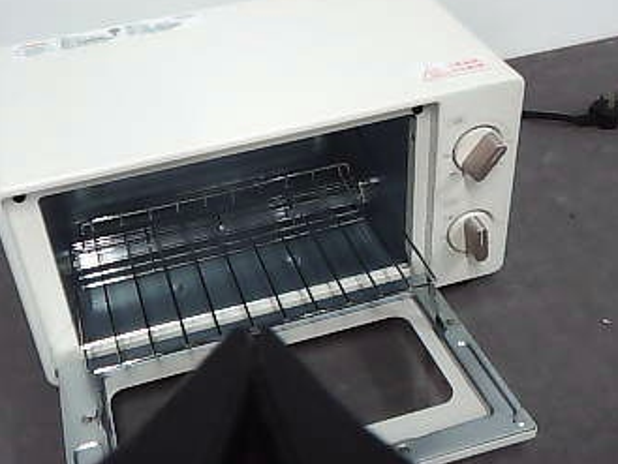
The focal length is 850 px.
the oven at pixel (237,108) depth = 57cm
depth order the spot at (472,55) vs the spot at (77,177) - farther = the spot at (472,55)
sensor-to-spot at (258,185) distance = 76cm
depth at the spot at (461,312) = 70cm
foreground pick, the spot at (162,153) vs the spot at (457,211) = the spot at (162,153)
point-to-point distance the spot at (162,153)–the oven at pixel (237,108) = 7cm
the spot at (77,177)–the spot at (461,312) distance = 34cm
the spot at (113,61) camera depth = 63cm
